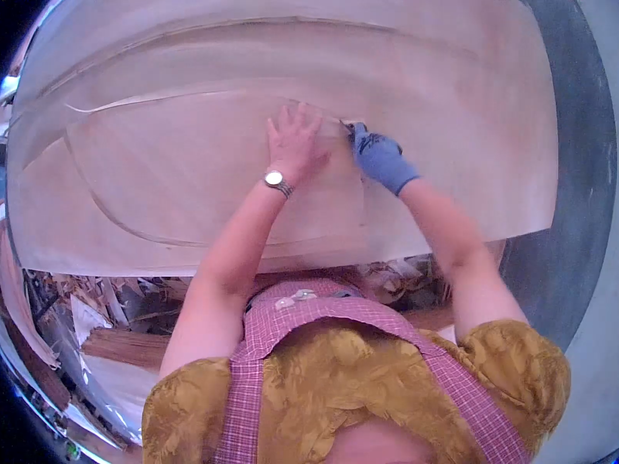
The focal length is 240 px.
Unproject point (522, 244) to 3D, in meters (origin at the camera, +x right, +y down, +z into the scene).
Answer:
(1.763, 0.129, 1.391)

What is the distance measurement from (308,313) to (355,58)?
51.0cm

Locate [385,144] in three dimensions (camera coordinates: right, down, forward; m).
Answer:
(0.139, -0.162, 0.405)

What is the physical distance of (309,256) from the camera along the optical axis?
0.570 metres

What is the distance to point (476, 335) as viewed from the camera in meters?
0.192

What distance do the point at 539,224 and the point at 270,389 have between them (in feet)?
3.942

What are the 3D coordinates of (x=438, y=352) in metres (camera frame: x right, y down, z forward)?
(0.136, 0.136, 0.208)

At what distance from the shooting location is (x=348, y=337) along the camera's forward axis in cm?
20.6

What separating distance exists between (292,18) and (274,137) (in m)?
0.303

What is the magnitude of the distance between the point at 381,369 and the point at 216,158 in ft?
1.493

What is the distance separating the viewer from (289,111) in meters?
0.418

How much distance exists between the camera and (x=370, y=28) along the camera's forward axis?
1.292ft

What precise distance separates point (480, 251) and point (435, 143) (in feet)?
1.091

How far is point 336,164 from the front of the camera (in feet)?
1.604

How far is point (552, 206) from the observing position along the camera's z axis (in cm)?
68.5

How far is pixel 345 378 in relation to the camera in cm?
18.6

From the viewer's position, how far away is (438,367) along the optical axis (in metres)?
0.186
